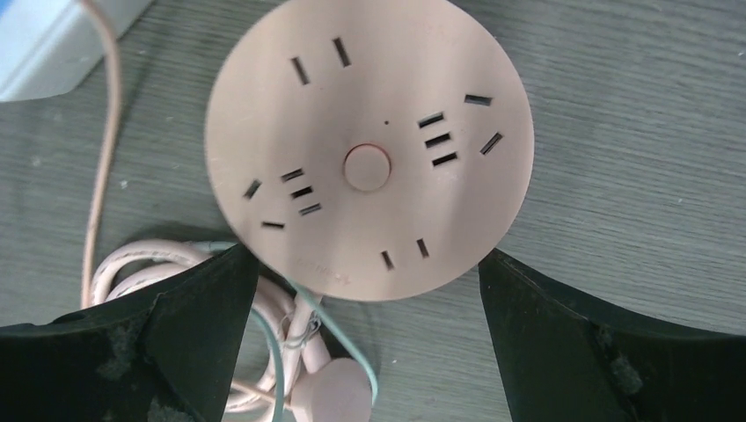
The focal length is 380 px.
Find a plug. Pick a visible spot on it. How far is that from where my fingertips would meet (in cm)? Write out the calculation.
Where the fingertips would meet: pixel (367, 255), depth ≈ 14.9 cm
Plug: pixel (332, 396), depth ≈ 16.7 cm
Forward = object depth - fingertip depth = 16.7 - 14.9 = 1.8 cm
Right of the fingertips ≈ -1.6 cm
Down from the fingertips ≈ 6.4 cm
Straight-line distance = √(forward² + right² + down²) = √(1.8² + (-1.6)² + 6.4²) = 6.8 cm
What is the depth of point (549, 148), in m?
0.141
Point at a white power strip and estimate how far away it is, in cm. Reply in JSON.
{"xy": [50, 44], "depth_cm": 10.6}
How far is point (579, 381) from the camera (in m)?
0.076
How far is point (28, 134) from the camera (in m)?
0.146
